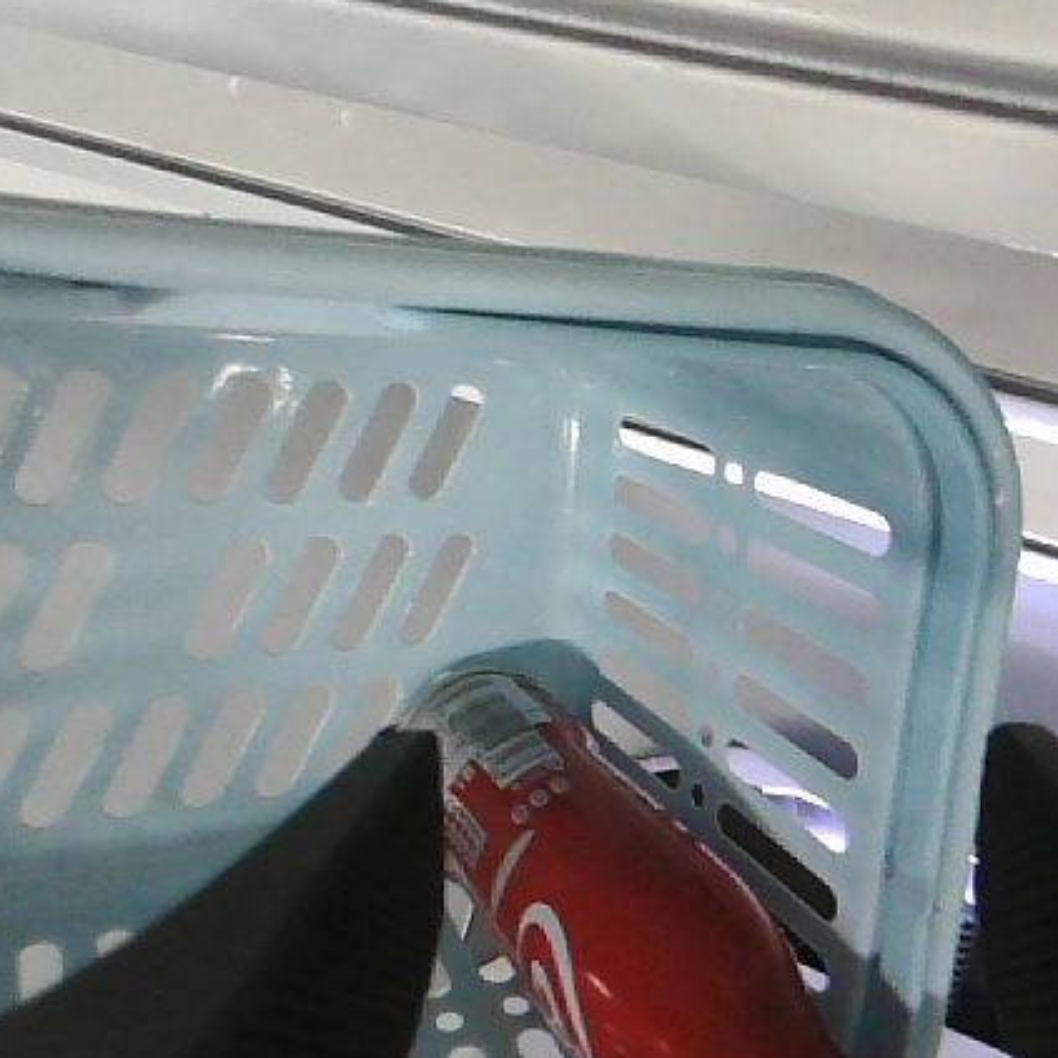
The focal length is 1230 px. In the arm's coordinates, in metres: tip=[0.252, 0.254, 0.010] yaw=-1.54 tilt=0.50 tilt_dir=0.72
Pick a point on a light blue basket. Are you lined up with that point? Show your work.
Light blue basket: at (585, 409)
Where the gripper would land: (895, 693)
Offset right in the image ≈ -0.099 m
Offset up in the image ≈ 0.060 m
Image right, in the arm's axes = (cos(yaw), sin(yaw)) = (cos(-1.54), sin(-1.54)) = (0.031, -1.000)
Image up, in the arm's axes = (-sin(yaw), cos(yaw)) = (1.000, 0.031)
Move = offset right × image right + offset up × image up = -0.099 × (0.031, -1.000) + 0.060 × (1.000, 0.031) = (0.057, 0.101) m
Goal = tip + move = (0.252, 0.254) + (0.057, 0.101) = (0.309, 0.355) m
Length of the move = √(0.057² + 0.101²) = 0.116 m
Lined up (within 0.02 m)? 0.116 ≥ 0.02, so no
